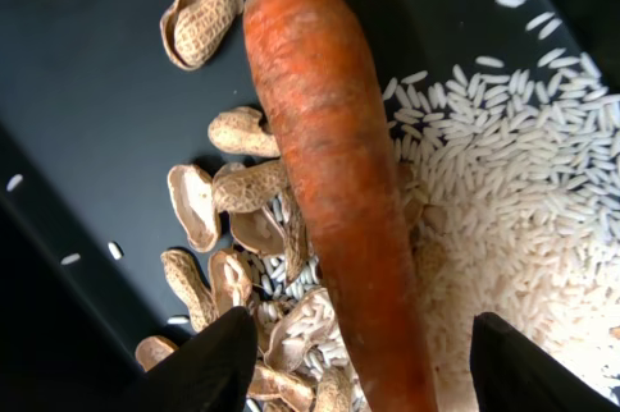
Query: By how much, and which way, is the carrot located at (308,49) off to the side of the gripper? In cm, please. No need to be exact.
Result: Left 1 cm
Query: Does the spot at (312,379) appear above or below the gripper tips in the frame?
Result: Below
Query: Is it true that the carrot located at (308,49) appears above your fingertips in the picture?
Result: Yes
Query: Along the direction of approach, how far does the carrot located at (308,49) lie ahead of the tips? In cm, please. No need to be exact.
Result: Roughly 2 cm
